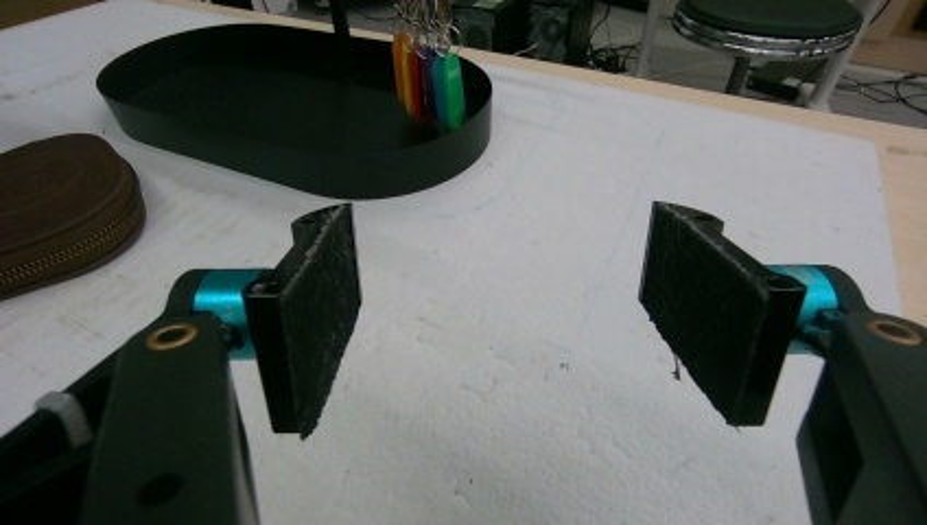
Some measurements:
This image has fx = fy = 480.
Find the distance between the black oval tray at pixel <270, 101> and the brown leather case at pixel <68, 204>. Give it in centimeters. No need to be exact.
17
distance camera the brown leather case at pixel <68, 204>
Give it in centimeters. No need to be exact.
23
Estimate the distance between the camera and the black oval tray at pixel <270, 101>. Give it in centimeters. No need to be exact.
36
